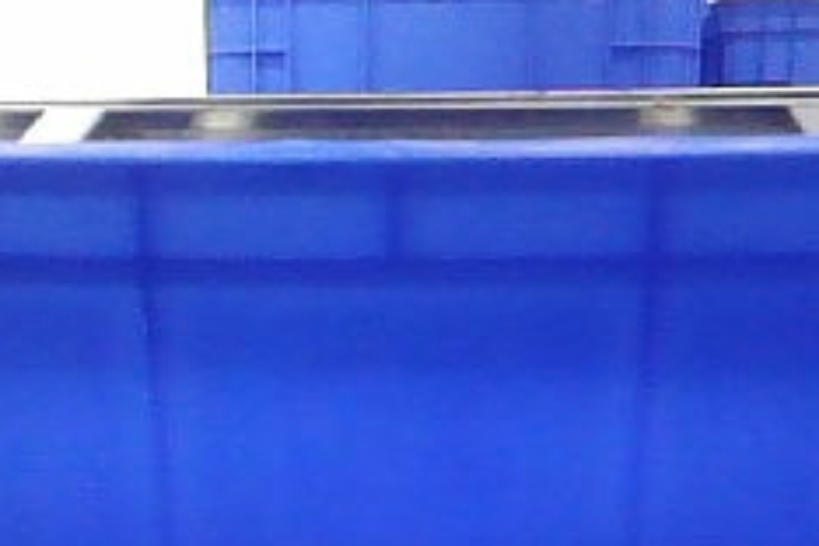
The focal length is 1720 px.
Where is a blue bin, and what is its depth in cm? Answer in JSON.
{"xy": [383, 19], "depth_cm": 148.0}
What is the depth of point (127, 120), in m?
1.14
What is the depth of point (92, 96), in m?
1.20
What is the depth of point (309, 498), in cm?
50.8
